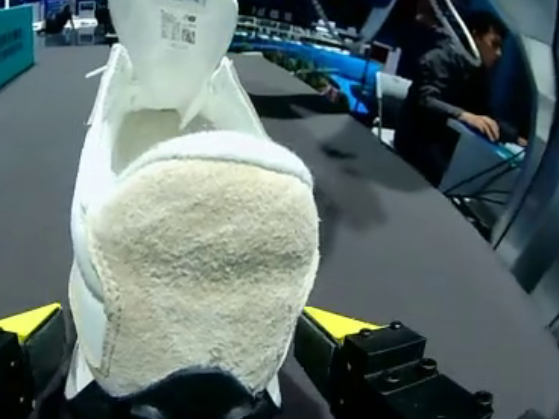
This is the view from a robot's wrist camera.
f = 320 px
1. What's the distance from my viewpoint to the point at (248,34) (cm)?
The depth is 230.6 cm.
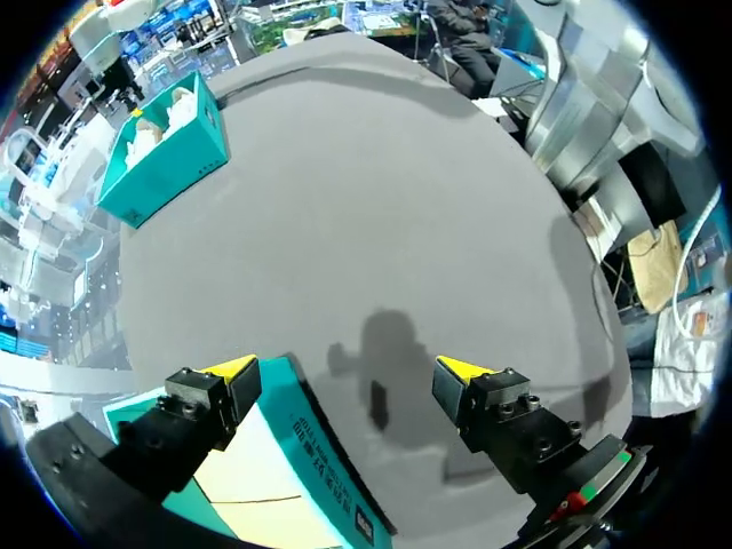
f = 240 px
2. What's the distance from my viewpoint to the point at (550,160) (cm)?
The depth is 54.6 cm.
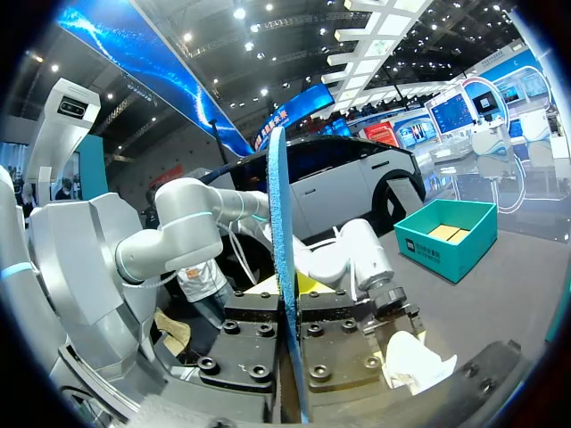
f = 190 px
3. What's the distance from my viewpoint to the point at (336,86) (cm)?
The depth is 622.4 cm.
